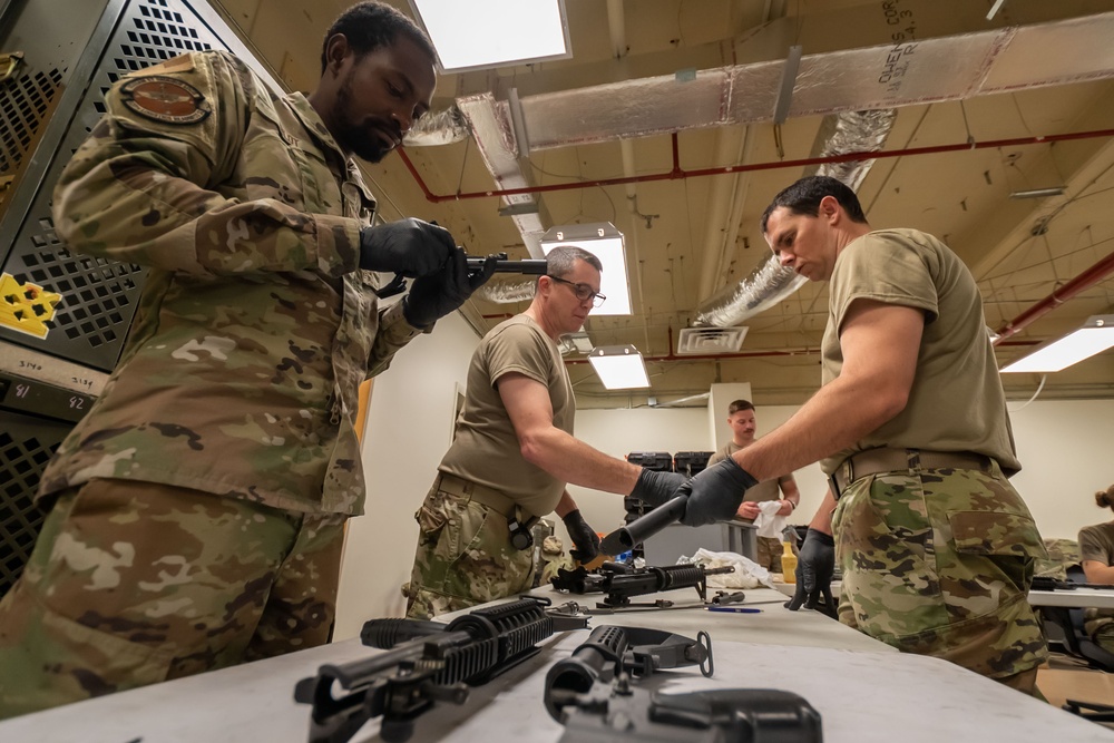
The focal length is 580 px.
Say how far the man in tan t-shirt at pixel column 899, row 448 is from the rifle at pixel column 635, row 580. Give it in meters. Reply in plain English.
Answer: 0.76 metres or so.
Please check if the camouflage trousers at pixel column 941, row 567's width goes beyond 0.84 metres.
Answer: No
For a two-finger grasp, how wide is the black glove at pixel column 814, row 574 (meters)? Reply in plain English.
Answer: About 0.10 metres across.
